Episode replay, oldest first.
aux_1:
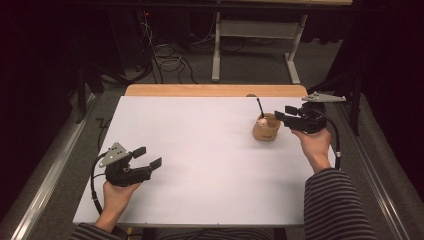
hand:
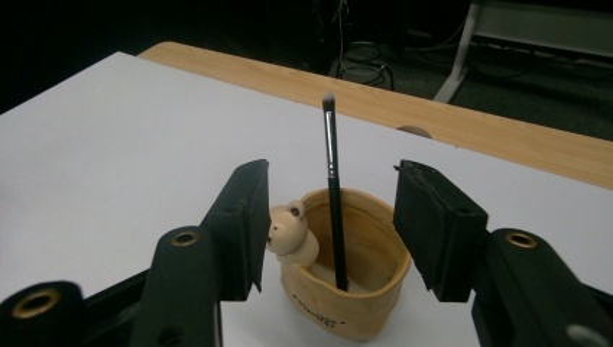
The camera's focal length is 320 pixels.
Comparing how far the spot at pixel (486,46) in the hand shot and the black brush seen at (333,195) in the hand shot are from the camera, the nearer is the black brush seen at (333,195) in the hand shot.
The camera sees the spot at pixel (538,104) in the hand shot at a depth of 1.406 meters.
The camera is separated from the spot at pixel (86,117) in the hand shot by 0.435 meters.
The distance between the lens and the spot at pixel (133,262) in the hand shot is 0.273 meters.
